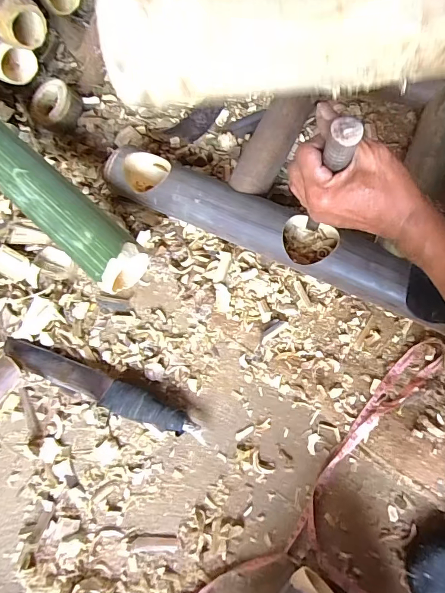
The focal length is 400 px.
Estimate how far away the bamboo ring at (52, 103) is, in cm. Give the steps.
Opposite edges: (29, 104), (82, 104)
Physical span ~ 8.5 cm
Span in pixels = 82 - 29 = 53 px
Distance from the camera = focal length * physical span / span in pixels = 400 * 8.5 / 53 = 64.2 cm
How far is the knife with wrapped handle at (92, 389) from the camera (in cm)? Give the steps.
Opposite edges: (5, 344), (199, 434)
Physical span ~ 26.6 cm
Span in pixels = sqrt((199 - 5)**2 + (434 - 344)**2) = 214 px
Distance from the camera = focal length * physical span / span in pixels = 400 * 26.6 / 214 = 49.7 cm
